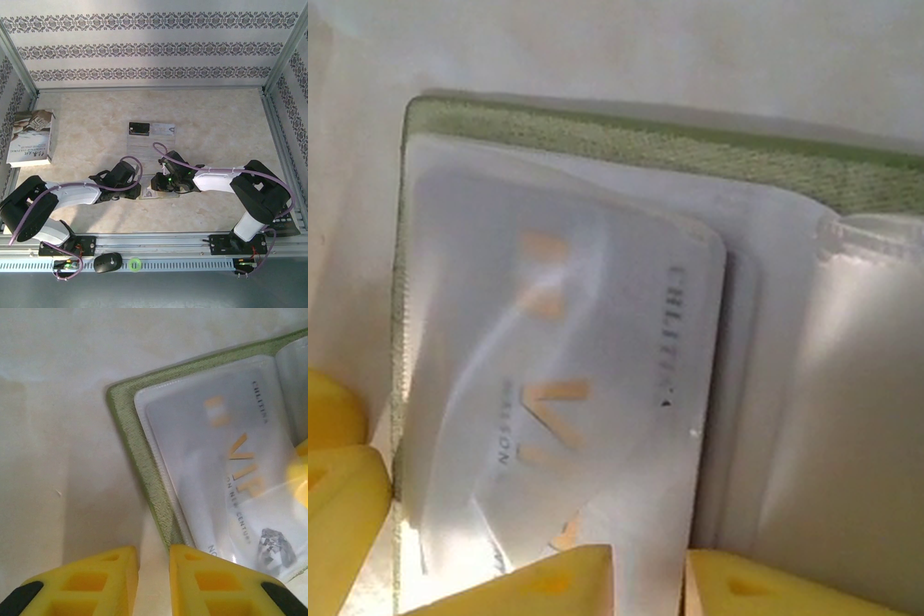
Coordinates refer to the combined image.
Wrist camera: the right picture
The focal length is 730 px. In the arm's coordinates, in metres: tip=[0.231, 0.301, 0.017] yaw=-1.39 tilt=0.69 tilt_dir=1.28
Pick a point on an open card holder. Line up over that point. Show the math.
Open card holder: pixel (797, 163)
Where the gripper would land: (654, 582)
Error right in the picture ≈ 0.016 m
Error up in the picture ≈ 0.052 m
Picture right, in the arm's axes = (cos(yaw), sin(yaw)) = (cos(-1.39), sin(-1.39)) = (0.180, -0.984)
Picture up, in the arm's axes = (-sin(yaw), cos(yaw)) = (0.984, 0.180)
Move = error right × picture right + error up × picture up = 0.016 × (0.180, -0.984) + 0.052 × (0.984, 0.180) = (0.054, -0.006) m
New position = tip + move = (0.231, 0.301) + (0.054, -0.006) = (0.285, 0.295) m
Length of the move = √(0.054² + (-0.006)²) = 0.054 m
Already lined up (within 0.02 m)? 0.054 ≥ 0.02, so no
